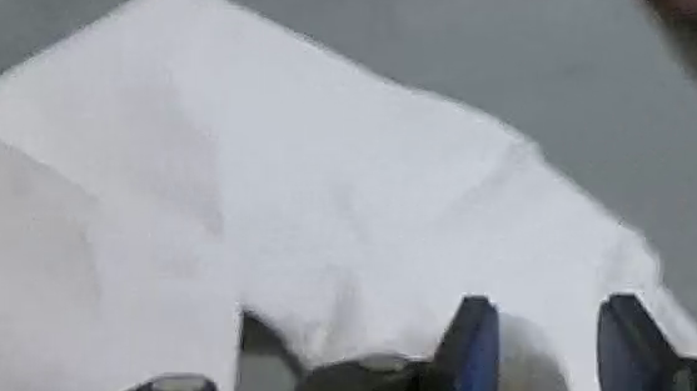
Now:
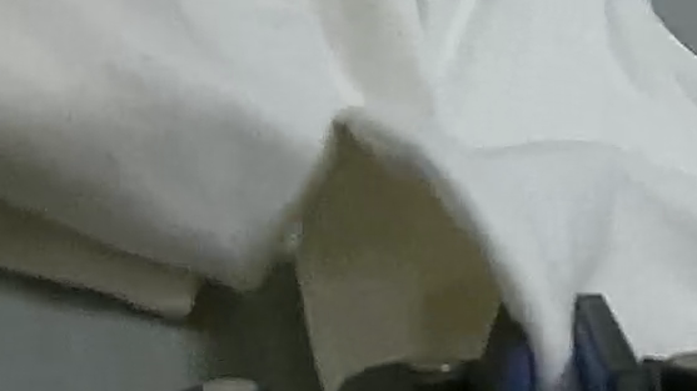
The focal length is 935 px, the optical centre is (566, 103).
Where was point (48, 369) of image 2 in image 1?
out of view
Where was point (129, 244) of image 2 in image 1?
out of view
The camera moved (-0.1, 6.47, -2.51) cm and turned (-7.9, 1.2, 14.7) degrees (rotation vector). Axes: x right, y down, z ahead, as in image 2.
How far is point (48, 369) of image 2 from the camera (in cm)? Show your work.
Match in image 1: out of view, so can't triangulate
Estimated depth ~ 16.9 cm
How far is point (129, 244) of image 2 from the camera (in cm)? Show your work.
Match in image 1: out of view, so can't triangulate
Estimated depth ~ 18.2 cm
